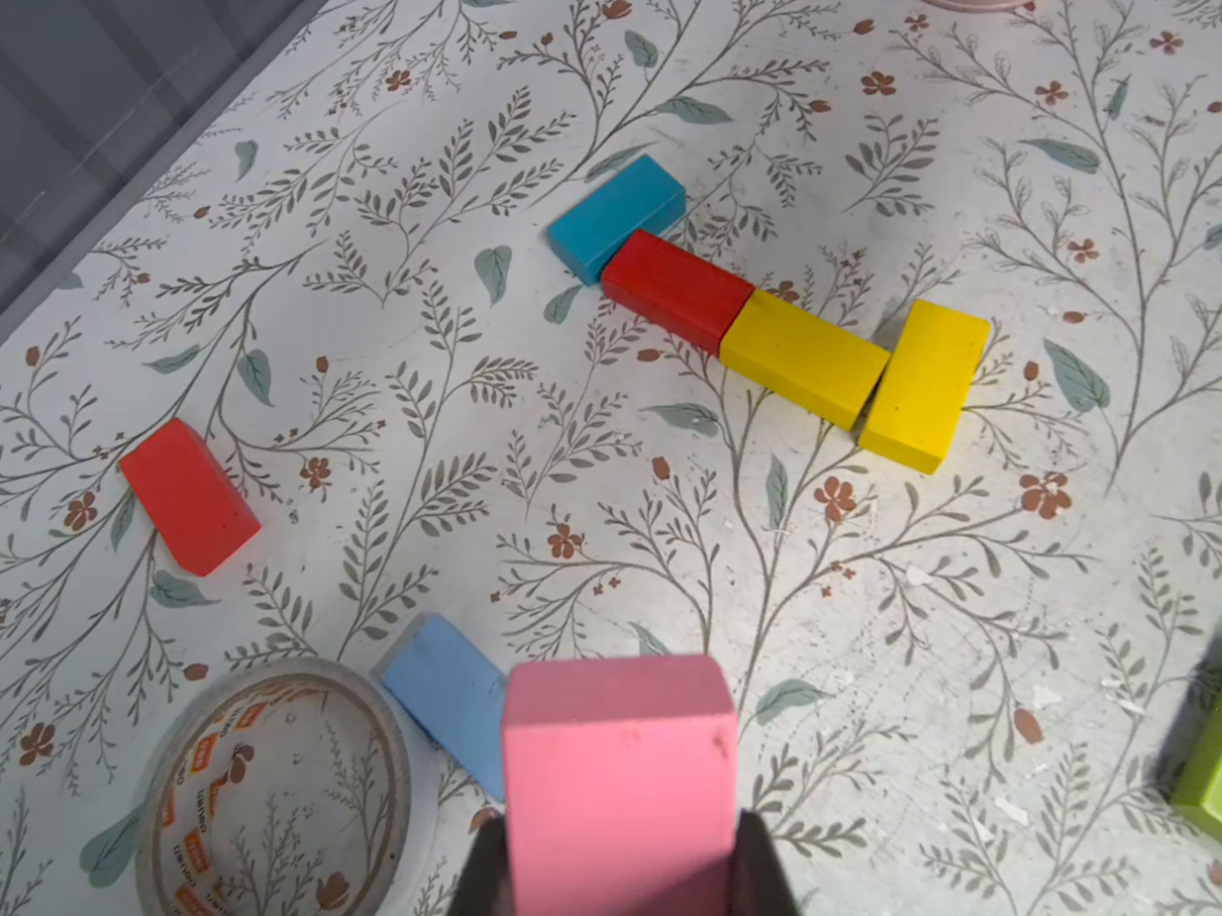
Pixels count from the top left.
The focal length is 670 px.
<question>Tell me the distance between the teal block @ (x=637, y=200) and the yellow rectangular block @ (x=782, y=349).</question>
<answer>9.7 cm</answer>
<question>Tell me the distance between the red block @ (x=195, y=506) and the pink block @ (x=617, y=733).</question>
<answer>25.7 cm</answer>
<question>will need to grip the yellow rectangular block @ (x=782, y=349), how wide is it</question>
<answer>3.3 cm</answer>
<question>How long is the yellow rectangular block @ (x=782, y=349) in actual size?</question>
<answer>6.0 cm</answer>
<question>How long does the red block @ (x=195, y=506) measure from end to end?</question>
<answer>6.3 cm</answer>
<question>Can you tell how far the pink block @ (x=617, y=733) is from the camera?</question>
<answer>7.7 cm</answer>
